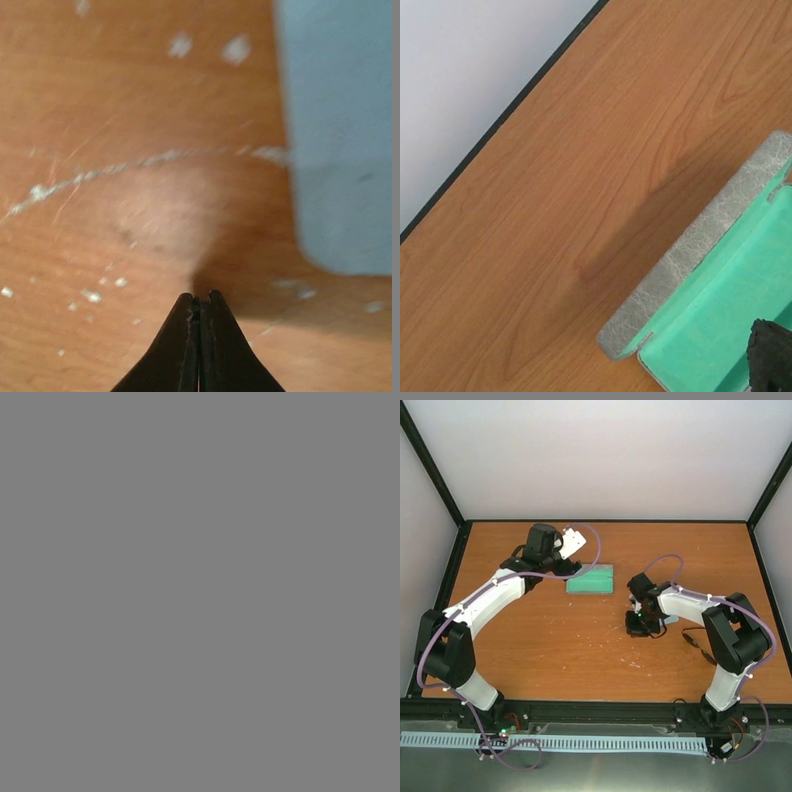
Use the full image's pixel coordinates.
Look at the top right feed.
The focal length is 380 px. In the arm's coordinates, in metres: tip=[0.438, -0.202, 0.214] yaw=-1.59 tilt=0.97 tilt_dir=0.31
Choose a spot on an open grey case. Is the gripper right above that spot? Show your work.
Open grey case: at (708, 236)
Spot straight below the gripper: (693, 377)
Gap right in the image ≈ 0.031 m
Gap up in the image ≈ 0.068 m
Image right, in the arm's axes = (cos(yaw), sin(yaw)) = (cos(-1.59), sin(-1.59)) = (-0.019, -1.000)
Image up, in the arm's axes = (-sin(yaw), cos(yaw)) = (1.000, -0.019)
Move = gap right × image right + gap up × image up = 0.031 × (-0.019, -1.000) + 0.068 × (1.000, -0.019) = (0.067, -0.032) m
Goal = tip + move = (0.438, -0.202) + (0.067, -0.032) = (0.505, -0.234) m
Distance to move = √(0.067² + (-0.032)²) = 0.074 m
Lined up (within 0.02 m)? 0.074 ≥ 0.02, so no
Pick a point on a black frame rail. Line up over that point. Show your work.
Black frame rail: at (498, 122)
Spot straight below the gripper: (693, 377)
Gap right in the image ≈ -0.189 m
Gap up in the image ≈ 0.290 m
Image right, in the arm's axes = (cos(yaw), sin(yaw)) = (cos(-1.59), sin(-1.59)) = (-0.019, -1.000)
Image up, in the arm's axes = (-sin(yaw), cos(yaw)) = (1.000, -0.019)
Move = gap right × image right + gap up × image up = -0.189 × (-0.019, -1.000) + 0.290 × (1.000, -0.019) = (0.294, 0.183) m
Goal = tip + move = (0.438, -0.202) + (0.294, 0.183) = (0.732, -0.019) m
Distance to move = √(0.294² + 0.183²) = 0.346 m
Lined up before moving (within 0.02 m)? 0.346 ≥ 0.02, so no
